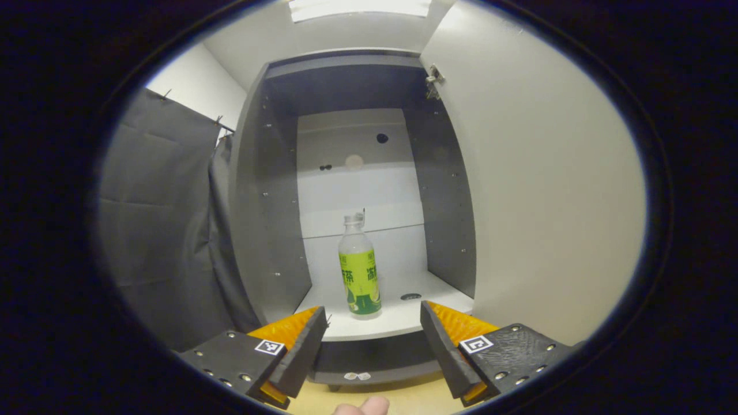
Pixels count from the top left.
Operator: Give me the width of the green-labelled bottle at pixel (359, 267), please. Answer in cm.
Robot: It's about 6.3 centimetres across.
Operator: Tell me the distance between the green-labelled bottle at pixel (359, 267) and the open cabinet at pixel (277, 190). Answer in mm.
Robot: 255 millimetres
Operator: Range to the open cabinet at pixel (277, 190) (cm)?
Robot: 36.9 centimetres, roughly.
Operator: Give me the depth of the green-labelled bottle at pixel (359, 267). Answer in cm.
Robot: Looks like 29.9 centimetres.
